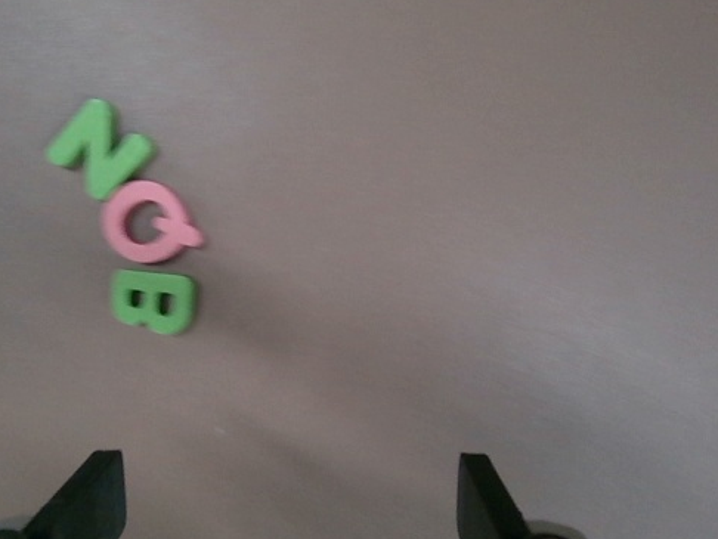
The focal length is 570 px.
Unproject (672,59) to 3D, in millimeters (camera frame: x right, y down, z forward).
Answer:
(132, -89, 247)

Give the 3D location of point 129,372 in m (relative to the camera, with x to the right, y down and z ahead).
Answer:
(-0.097, 0.044, 0.237)

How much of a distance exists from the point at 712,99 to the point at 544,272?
0.102 metres

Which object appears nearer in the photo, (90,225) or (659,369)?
(90,225)

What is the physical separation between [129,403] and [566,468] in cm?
19.5

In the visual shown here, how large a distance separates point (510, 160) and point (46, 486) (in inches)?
9.54

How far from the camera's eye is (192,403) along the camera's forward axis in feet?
0.790

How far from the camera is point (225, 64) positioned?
0.748 ft

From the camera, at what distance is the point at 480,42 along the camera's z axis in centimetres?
23.8

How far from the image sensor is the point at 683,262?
0.258 meters

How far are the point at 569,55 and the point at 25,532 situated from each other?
248 mm

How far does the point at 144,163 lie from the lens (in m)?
0.228

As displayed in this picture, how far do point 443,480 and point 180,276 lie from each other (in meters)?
0.145

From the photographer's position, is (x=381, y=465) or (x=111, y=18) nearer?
(x=111, y=18)

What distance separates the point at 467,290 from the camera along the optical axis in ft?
0.815

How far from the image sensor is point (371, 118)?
0.776 ft

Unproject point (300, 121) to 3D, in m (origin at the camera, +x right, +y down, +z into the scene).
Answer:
(-0.024, -0.060, 0.233)

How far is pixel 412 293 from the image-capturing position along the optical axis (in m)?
0.246

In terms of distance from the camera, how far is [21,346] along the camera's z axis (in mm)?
231

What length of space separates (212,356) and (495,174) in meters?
0.142

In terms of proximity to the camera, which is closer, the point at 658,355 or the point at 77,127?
the point at 77,127
